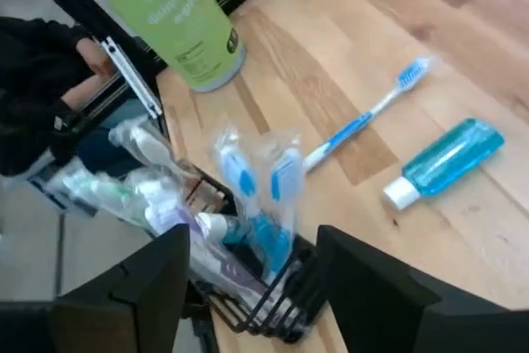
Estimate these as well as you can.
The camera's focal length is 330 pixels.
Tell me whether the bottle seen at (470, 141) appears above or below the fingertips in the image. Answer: above
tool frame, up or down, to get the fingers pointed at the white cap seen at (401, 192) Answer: down
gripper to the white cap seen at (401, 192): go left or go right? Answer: right
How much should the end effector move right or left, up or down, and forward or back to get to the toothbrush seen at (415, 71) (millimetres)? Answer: right by 171, then up by 46, then forward by 228
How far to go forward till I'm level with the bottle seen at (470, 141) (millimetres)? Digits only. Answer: 149
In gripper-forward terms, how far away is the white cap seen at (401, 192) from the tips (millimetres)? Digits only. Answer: 147
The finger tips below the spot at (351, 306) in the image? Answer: no
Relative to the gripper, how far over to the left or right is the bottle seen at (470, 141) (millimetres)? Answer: right by 181
